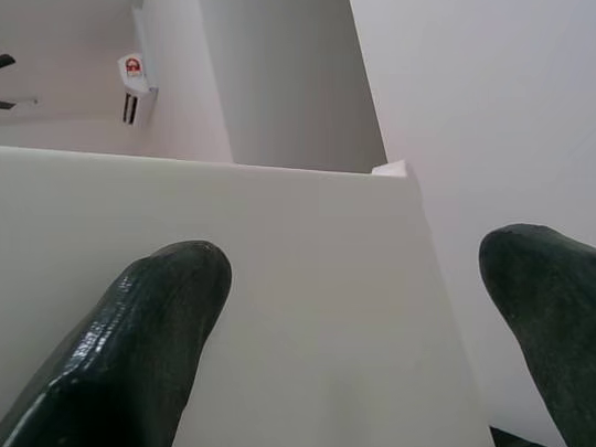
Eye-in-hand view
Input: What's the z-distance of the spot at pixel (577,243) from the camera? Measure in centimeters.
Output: 7.6
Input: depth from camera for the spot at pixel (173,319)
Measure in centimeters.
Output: 7.6
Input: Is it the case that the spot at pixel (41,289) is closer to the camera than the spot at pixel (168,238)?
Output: yes
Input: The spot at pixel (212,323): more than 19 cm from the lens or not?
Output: no
